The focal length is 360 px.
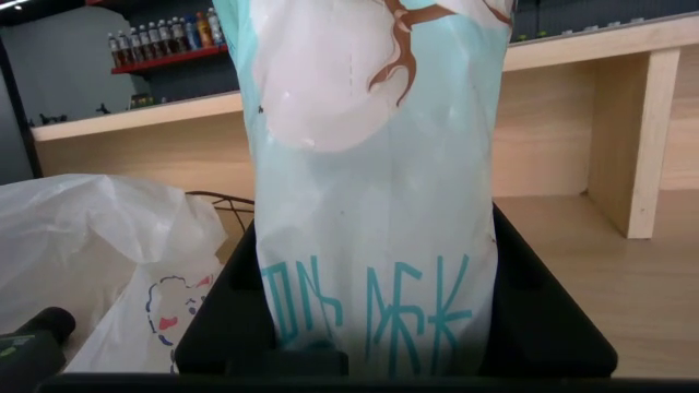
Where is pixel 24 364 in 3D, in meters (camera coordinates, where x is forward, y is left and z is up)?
(0.275, 0.247, -0.127)

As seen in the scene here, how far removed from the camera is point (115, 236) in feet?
0.930

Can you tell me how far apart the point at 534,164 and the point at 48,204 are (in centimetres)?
44.2

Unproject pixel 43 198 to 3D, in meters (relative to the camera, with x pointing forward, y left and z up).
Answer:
(0.271, 0.230, 0.000)

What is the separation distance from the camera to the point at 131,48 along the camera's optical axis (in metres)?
1.808

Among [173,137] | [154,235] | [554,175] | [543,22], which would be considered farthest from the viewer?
[543,22]

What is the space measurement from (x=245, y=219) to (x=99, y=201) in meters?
0.241

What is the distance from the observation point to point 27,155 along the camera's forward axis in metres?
0.491

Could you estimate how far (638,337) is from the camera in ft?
0.662

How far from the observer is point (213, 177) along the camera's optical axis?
0.547 meters

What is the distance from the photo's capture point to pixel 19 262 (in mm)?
301

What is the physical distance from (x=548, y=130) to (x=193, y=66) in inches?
75.73

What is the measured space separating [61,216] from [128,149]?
0.345 meters

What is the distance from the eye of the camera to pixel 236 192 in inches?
21.43

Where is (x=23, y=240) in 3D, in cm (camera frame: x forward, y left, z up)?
(29.0, 26.2, -3.4)

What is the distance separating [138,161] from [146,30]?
160.9 centimetres

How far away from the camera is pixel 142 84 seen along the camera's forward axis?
2.051 metres

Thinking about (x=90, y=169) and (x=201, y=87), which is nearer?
(x=90, y=169)

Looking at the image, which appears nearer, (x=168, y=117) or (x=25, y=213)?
(x=25, y=213)

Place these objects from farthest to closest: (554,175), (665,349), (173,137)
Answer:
(173,137), (554,175), (665,349)

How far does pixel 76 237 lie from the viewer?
287 mm

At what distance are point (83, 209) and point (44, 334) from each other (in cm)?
11.2

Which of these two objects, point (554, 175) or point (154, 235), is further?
point (554, 175)
